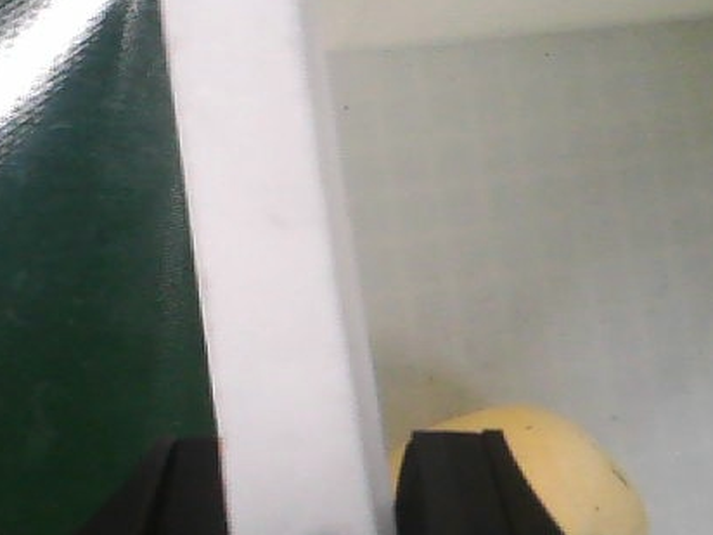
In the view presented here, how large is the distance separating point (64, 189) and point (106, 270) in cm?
3.7

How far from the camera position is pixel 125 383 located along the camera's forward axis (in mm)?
317

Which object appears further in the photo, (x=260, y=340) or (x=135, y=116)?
(x=135, y=116)

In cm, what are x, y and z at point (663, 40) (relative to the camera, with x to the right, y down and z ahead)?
(11.8, -8.7, 33.6)

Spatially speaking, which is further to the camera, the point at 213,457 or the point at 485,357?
the point at 485,357

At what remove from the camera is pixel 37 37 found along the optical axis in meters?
0.344

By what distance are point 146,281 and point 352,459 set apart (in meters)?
0.253

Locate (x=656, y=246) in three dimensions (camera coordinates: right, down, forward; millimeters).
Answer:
(113, -8, 328)

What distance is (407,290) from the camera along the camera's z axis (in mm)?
316

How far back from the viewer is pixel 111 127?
0.339 meters

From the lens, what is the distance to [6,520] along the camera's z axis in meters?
0.300

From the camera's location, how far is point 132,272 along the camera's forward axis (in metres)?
0.327

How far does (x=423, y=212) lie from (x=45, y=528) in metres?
0.178

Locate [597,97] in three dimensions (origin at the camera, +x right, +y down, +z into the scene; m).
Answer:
(0.091, -0.064, 0.330)

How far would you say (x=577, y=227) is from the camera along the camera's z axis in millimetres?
328

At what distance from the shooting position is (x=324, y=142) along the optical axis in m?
0.098

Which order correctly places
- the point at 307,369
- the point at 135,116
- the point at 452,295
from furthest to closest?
the point at 135,116 → the point at 452,295 → the point at 307,369

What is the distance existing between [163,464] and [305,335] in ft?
0.081

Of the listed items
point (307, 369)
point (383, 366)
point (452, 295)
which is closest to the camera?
point (307, 369)

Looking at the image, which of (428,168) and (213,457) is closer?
(213,457)

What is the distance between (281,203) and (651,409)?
0.268 metres

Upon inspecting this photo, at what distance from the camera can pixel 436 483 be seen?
0.308ft

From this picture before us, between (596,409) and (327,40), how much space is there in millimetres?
167
